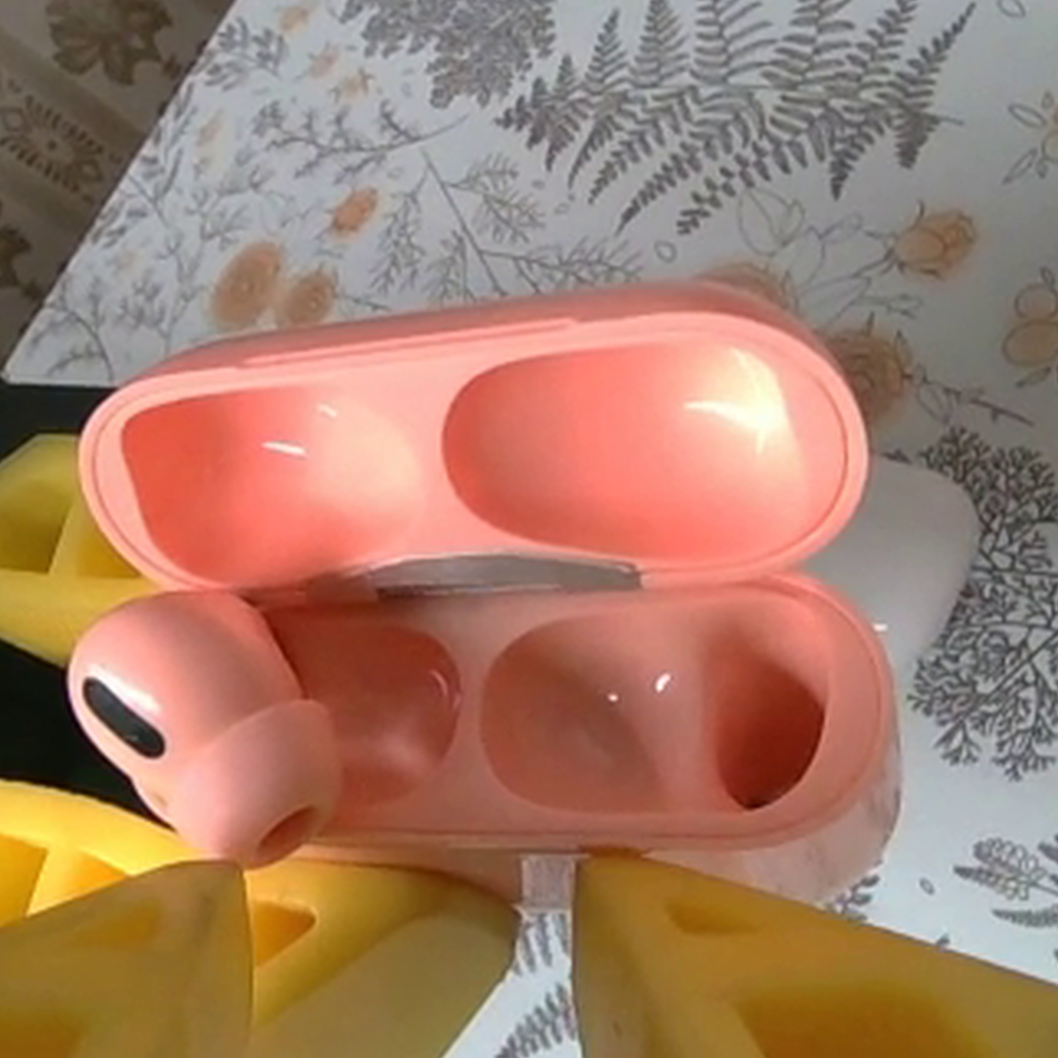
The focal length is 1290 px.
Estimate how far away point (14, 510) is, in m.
0.145
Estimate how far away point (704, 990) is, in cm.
6.9
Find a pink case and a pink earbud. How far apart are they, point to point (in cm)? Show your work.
Pink case: pixel (662, 428), depth ≈ 9.3 cm
Pink earbud: pixel (179, 681), depth ≈ 9.4 cm
Difference in the image plane ≈ 4.0 cm
Depth difference = 9.4 − 9.3 = 0.1 cm
Distance = √(difference in the image plane² + depth difference²) = √(4.0² + 0.1²) = 4.0 cm
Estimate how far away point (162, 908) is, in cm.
8.1
